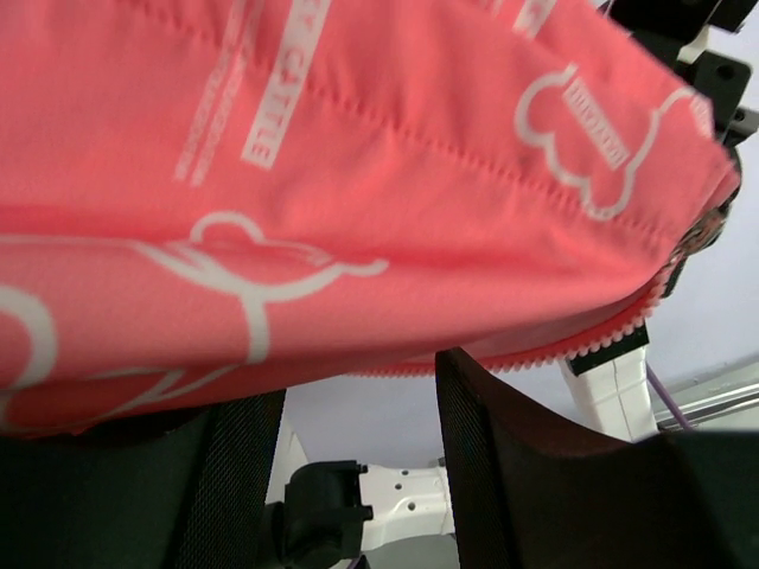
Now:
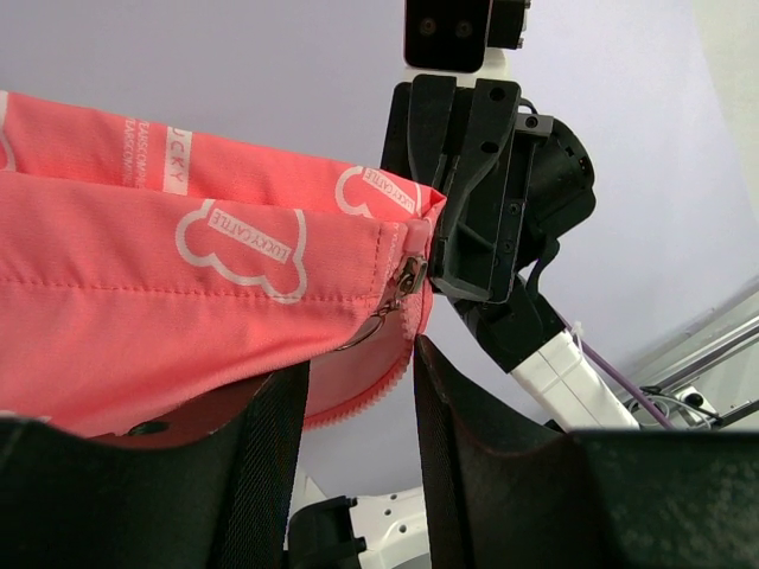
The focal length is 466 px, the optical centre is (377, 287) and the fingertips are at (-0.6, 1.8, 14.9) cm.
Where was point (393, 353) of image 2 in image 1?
[622, 307]
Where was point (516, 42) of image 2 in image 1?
[737, 24]
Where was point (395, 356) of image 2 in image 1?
[619, 311]
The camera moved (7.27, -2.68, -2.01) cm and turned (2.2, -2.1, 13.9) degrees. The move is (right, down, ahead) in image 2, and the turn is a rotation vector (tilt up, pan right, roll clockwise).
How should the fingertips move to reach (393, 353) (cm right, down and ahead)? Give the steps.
In image 1: (622, 307)
Lens distortion: small
Without the rotation = (622, 307) rotated by (-2.2, 2.1, -13.9) degrees = (644, 263)
Shift in x = 644 - 393 = 251 px
Pixels from centre = 644 - 377 = 267 px
Depth = (focal length * move right - pixels from centre * move ahead) / shift = (466 * 7.27 - 267 * (-2.01)) / 251 = (3387.82 - (-536.67)) / 251 = 3924.49 / 251 = 15.6 cm
Right of the camera = (x - centre x) * depth / focal length = (393 - 377) * 15.6 / 466 = 0.5 cm
Down from the camera = (y - centre y) * depth / focal length = (353 - 287) * 15.6 / 466 = 2.2 cm
Offset = (right, down, depth) - fingertips = (0.5, 2.2, 15.6) - (-0.6, 1.8, 14.9) = (1.1, 0.4, 0.7) cm
Between the fingers? yes
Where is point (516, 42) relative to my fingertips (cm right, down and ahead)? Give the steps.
In image 1: (737, 24)
Lens distortion: small
Without the rotation = (737, 24) rotated by (-2.2, 2.1, -13.9) degrees = (683, -40)
Shift in x = 683 - 516 = 167 px
Pixels from centre = 683 - 377 = 306 px
Depth = (focal length * move right - pixels from centre * move ahead) / shift = (466 * 7.27 - 306 * (-2.01)) / 167 = (3387.82 - (-615.06)) / 167 = 4002.88 / 167 = 24.0 cm
Right of the camera ~ 7.2 cm
Down from the camera ~ -12.8 cm
Offset = (right, down, depth) - fingertips = (7.2, -12.8, 24.0) - (-0.6, 1.8, 14.9) = (7.8, -14.6, 9.1) cm
Between the fingers? no
